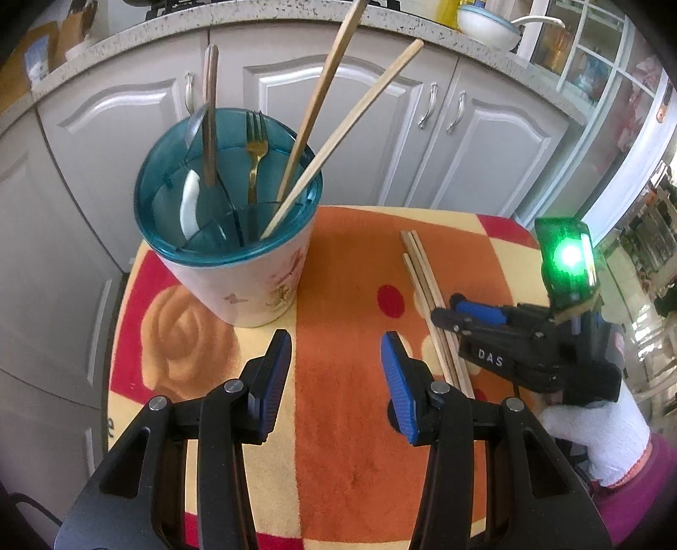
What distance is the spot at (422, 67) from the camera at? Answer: The spot at (422, 67) sits about 34.1 centimetres away.
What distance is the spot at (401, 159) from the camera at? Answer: The spot at (401, 159) sits about 53.2 centimetres away.
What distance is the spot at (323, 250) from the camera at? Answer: The spot at (323, 250) sits about 27.3 centimetres away.
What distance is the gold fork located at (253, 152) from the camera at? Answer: The gold fork located at (253, 152) sits about 17.5 centimetres away.
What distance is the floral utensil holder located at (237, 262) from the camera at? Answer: The floral utensil holder located at (237, 262) sits about 12.2 centimetres away.
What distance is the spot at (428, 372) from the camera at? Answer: The spot at (428, 372) sits about 8.4 centimetres away.
